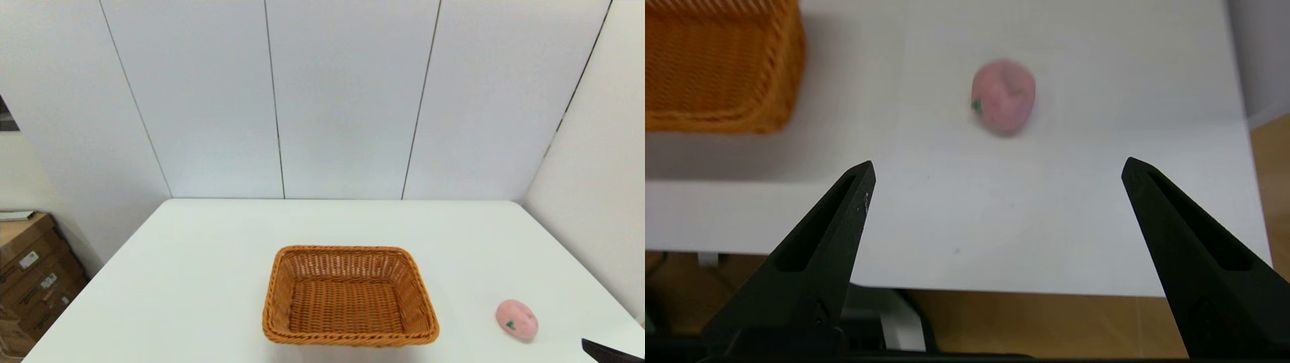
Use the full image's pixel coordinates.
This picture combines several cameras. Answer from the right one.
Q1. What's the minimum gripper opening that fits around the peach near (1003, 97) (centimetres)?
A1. 5.7

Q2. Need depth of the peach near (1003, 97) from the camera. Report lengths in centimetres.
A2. 27.6

